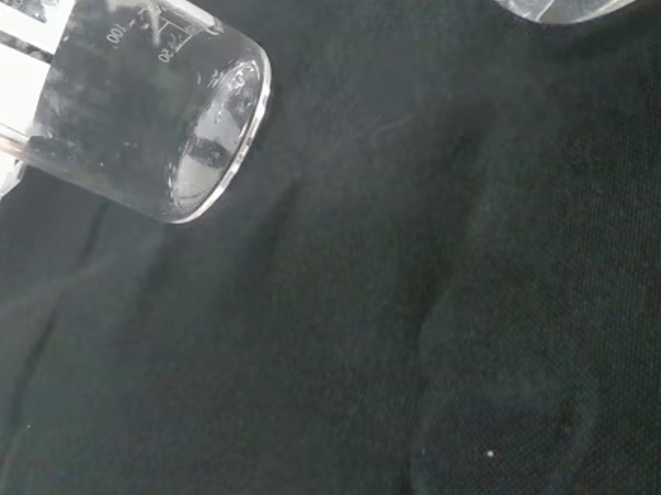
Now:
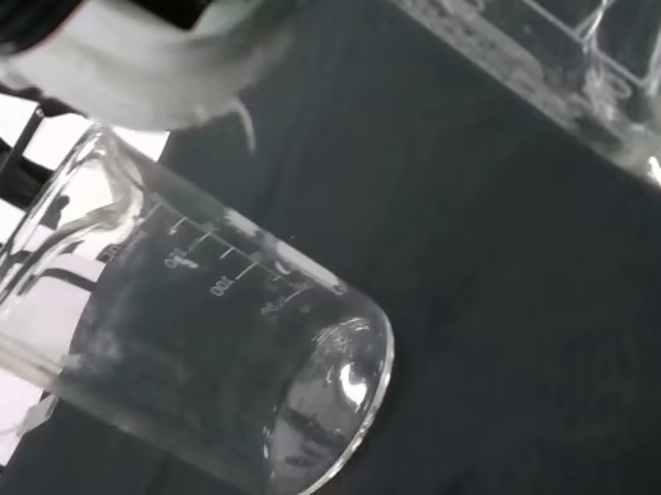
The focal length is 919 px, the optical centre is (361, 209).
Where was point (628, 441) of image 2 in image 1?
[412, 136]
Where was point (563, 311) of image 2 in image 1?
[388, 36]
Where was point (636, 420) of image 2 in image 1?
[419, 118]
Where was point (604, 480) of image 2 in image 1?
[391, 169]
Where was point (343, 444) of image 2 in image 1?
[224, 169]
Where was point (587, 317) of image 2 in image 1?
[404, 39]
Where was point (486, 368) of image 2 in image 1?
[330, 93]
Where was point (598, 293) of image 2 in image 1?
[414, 17]
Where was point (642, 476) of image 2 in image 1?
[415, 161]
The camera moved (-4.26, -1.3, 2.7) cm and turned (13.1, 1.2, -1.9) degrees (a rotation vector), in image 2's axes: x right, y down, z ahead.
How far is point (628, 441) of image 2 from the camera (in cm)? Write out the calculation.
In image 1: (412, 136)
Lens distortion: small
Corrected for the turn = (412, 136) rotated by (-13.1, -1.2, 1.9) degrees = (392, 349)
Shift in x = 392 - 628 = -236 px
Pixels from centre = 392 - 361 = 31 px
Depth = (focal length * move right - pixels from centre * move ahead) / shift = (919 * (-4.26) - 31 * 2.7) / (-236) = (-3914.94 - 83.7) / (-236) = -3998.64 / (-236) = 16.9 cm
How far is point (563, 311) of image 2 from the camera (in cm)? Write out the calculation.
In image 1: (388, 36)
Lens distortion: small
Corrected for the turn = (388, 36) rotated by (-13.1, -1.2, 1.9) degrees = (371, 249)
Shift in x = 371 - 563 = -192 px
Pixels from centre = 371 - 361 = 10 px
Depth = (focal length * move right - pixels from centre * move ahead) / shift = (919 * (-4.26) - 10 * 2.7) / (-192) = (-3914.94 - 27) / (-192) = -3941.94 / (-192) = 20.5 cm
